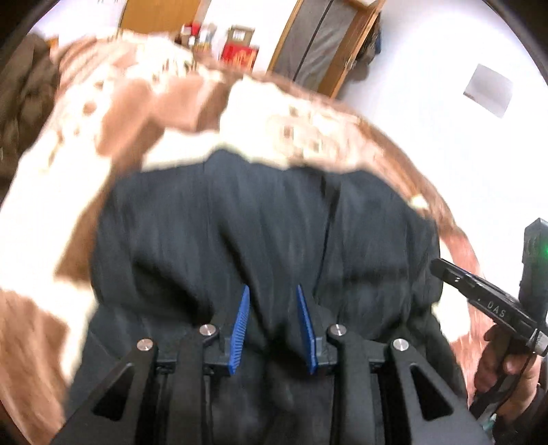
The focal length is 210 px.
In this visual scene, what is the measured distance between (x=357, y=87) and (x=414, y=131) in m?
1.123

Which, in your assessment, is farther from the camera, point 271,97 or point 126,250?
point 271,97

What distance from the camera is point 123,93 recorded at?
29.0 cm

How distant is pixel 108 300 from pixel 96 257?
38mm

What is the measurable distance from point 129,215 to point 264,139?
38.8 centimetres

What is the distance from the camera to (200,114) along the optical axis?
0.408 metres

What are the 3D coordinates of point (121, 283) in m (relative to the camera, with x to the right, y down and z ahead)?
(-0.130, 0.042, 0.146)

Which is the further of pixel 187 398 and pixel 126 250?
pixel 126 250

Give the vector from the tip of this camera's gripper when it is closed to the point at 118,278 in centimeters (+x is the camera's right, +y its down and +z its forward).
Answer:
(-13.2, 0.3, 1.4)

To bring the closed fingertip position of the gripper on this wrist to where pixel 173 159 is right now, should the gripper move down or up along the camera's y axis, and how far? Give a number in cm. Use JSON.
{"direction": "up", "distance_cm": 16.6}

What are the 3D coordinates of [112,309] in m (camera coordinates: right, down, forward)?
(-0.132, 0.062, 0.132)

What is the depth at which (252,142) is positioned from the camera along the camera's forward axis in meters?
0.439

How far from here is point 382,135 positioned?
831 mm

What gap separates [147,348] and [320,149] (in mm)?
583

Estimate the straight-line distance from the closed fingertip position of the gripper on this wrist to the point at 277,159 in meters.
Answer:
0.362

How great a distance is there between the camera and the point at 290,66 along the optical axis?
2.166 meters

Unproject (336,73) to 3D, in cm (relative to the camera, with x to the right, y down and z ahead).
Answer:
(72.6, -180.3, 174.7)

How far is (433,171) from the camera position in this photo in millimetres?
1142

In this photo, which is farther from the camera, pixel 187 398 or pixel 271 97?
pixel 271 97

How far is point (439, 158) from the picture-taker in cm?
107.4

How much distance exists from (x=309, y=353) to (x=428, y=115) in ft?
6.149

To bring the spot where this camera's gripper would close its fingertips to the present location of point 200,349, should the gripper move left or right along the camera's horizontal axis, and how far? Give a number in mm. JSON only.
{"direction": "left", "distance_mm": 25}

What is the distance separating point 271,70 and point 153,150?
2541 millimetres

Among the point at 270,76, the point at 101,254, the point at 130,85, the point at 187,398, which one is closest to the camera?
the point at 187,398

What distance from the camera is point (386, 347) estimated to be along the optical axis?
0.215 feet

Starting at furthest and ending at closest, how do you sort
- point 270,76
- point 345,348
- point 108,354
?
point 270,76 > point 108,354 > point 345,348

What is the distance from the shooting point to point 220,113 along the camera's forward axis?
0.439 metres
